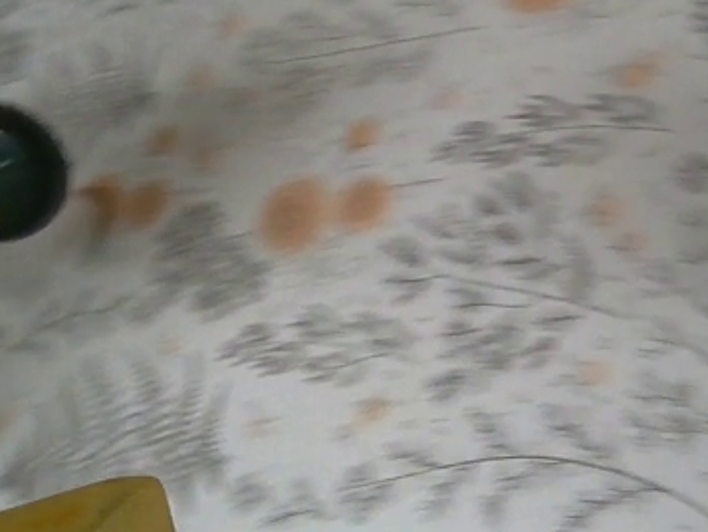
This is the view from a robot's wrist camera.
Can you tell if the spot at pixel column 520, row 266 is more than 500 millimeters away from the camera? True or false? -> false
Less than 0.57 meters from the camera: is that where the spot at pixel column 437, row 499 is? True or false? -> true
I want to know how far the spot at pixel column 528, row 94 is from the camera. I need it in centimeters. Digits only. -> 34.4
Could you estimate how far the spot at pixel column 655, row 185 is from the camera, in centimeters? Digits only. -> 30.0
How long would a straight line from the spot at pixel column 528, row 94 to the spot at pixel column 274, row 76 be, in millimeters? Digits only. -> 156
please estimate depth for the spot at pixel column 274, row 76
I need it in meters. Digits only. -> 0.437
